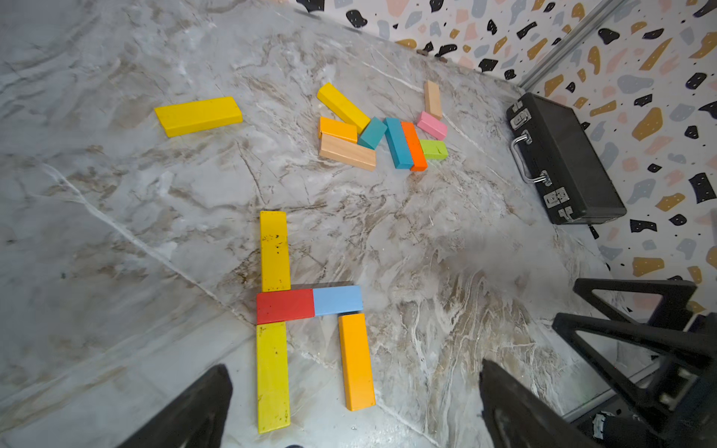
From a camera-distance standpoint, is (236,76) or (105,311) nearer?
(105,311)

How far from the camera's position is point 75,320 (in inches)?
8.45

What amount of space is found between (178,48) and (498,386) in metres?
0.478

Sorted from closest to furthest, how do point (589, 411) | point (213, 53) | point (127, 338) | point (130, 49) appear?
point (127, 338), point (130, 49), point (213, 53), point (589, 411)

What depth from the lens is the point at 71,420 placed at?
19.5 cm

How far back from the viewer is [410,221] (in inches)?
15.59

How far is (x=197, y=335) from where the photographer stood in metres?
0.243

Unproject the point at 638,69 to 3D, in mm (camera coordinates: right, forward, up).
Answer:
(645, 572, 350)

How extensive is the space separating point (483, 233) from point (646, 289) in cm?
23.0

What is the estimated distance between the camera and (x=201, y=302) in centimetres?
25.4

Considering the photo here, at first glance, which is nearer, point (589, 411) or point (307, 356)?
point (307, 356)

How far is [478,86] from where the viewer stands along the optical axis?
633mm

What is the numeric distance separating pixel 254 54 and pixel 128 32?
150 millimetres

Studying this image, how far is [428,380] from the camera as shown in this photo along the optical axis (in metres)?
0.318

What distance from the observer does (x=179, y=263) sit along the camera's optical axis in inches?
10.15

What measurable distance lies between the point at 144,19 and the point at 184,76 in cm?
9.4

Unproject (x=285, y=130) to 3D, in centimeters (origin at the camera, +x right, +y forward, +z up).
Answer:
(-9.8, 36.2, 13.8)
